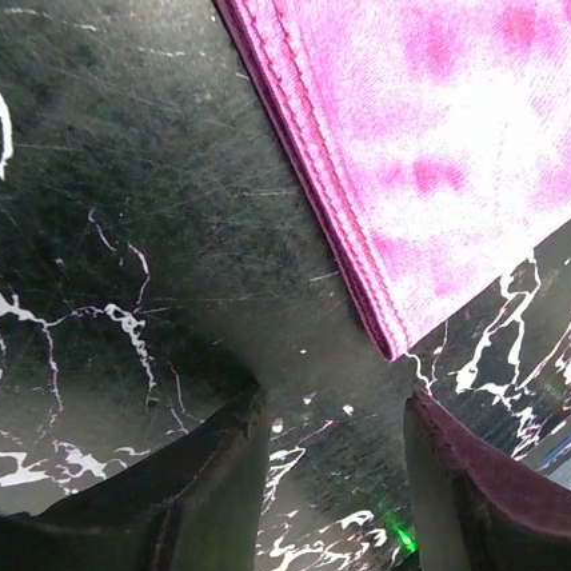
Operator: Give me the side offset to the cloth near [468, 112], measured from the fingertips. (Unit: centimetres) Tell me briefly.
Robot: 2.9 centimeters to the right, more or less.
Operator: After going 1.7 centimeters forward, am I still short of the cloth near [468, 112]?
Robot: yes
